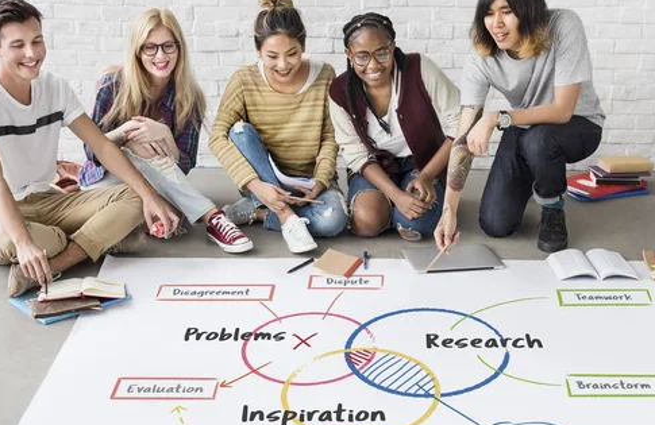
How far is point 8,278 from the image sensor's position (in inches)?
107

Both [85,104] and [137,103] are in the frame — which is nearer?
[137,103]

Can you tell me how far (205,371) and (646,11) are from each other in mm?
2571

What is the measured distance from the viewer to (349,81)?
117 inches

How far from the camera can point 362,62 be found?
2.85 metres

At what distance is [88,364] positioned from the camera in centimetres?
221

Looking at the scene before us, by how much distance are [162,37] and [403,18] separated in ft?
3.94

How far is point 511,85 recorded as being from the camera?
295cm

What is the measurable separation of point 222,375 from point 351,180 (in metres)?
1.20

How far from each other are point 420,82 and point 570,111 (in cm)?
51

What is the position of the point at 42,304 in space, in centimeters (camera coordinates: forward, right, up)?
(249, -83, -27)

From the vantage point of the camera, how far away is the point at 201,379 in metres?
2.12

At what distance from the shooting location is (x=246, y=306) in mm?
2496

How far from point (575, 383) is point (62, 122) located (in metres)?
1.86

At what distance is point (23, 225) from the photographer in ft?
8.31

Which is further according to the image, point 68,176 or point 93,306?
point 68,176

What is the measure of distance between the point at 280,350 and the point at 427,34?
1949mm

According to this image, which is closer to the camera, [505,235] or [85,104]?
[505,235]

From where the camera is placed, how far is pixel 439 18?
3.72 metres

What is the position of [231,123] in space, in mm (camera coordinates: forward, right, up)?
(3105, -347, 322)

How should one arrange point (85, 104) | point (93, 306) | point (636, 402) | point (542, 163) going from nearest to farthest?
point (636, 402), point (93, 306), point (542, 163), point (85, 104)

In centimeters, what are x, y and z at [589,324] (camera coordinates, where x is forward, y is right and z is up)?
(237, 72, -31)

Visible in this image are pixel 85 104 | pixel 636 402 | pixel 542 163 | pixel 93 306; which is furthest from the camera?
pixel 85 104
